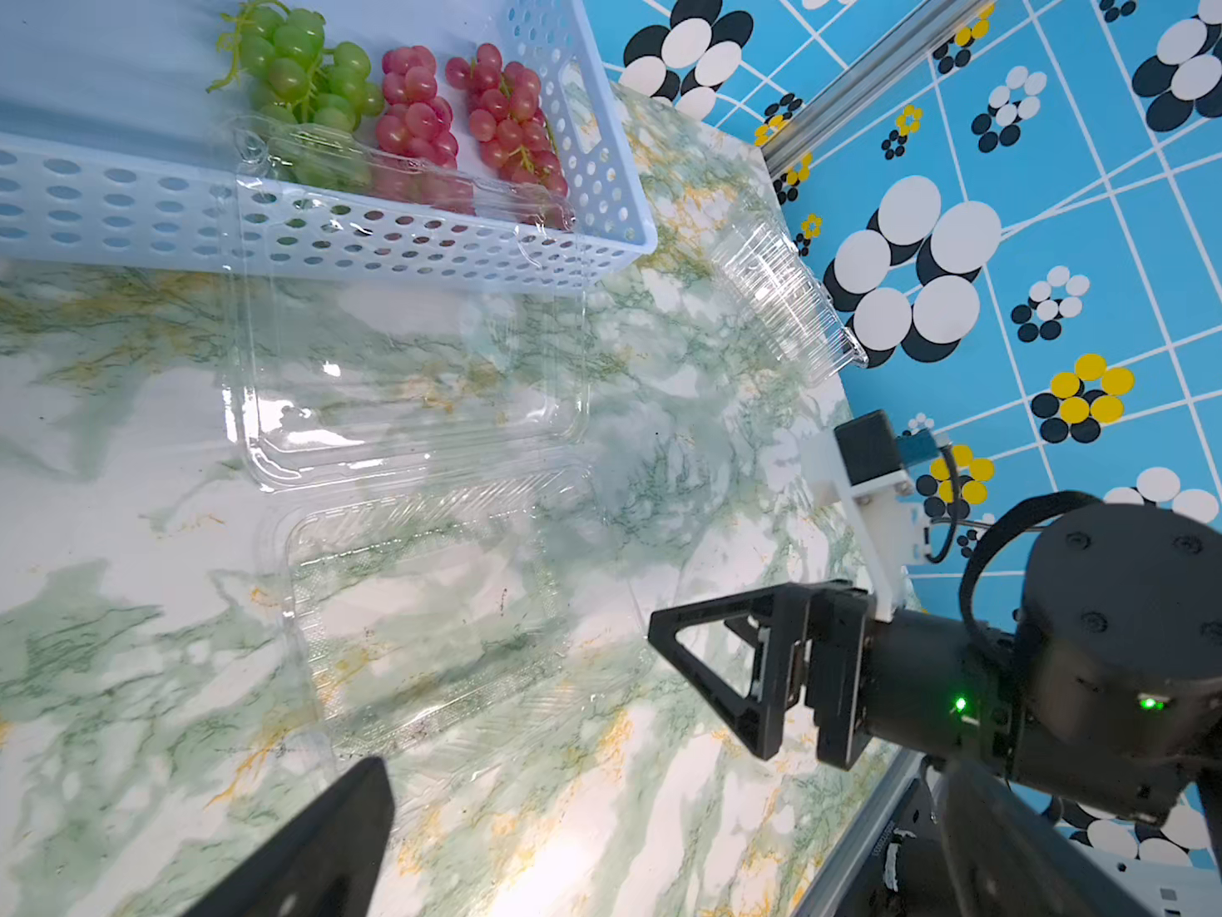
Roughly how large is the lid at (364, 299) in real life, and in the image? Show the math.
Physical size ≈ 22.3 cm
Endpoints: (228, 305), (579, 290)
Apparent size = √((579 − 228)² + (305 − 290)²) = 351 px
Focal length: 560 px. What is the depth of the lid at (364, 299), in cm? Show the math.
Depth = focal length × physical size / apparent size = 560 × 22.3 / 351 = 35.6 cm
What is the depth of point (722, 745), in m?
0.42
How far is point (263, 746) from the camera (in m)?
0.24
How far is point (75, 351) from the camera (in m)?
0.23
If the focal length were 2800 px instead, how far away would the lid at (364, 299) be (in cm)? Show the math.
Depth = focal length × physical size / apparent size = 2800 × 22.3 / 351 = 177.9 cm
